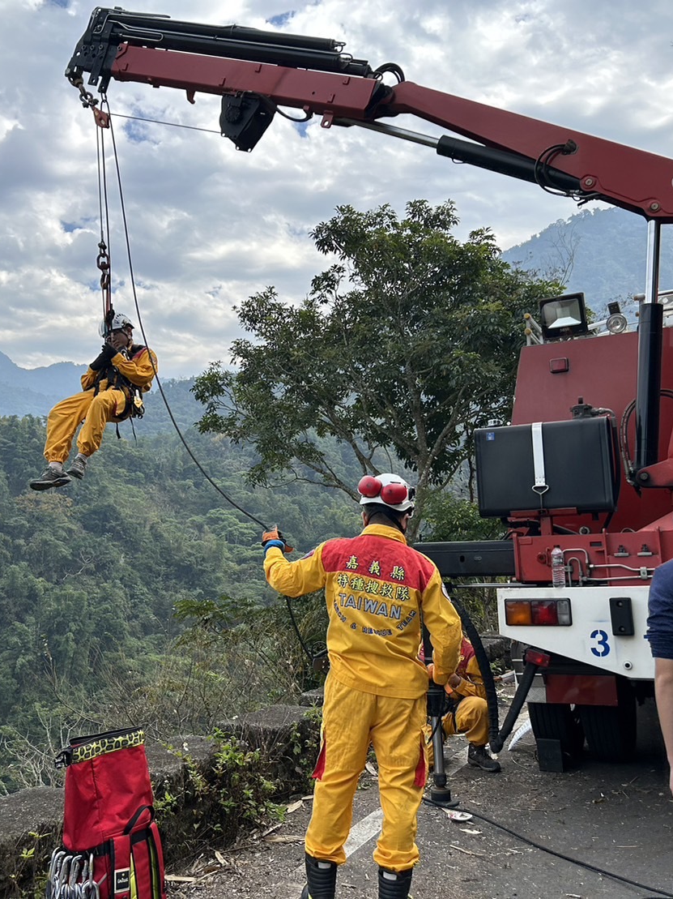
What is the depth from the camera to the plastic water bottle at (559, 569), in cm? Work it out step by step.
Opposite edges: (557, 545), (559, 588)
Actual size across the line of sight ≈ 22.1 cm
Size in pixels = √((559 - 557)² + (588 - 545)²) = 43 px
Focal length ≈ 830 px
Depth = focal length · actual size / size in pixels = 830 · 22.1 / 43 = 426.6 cm
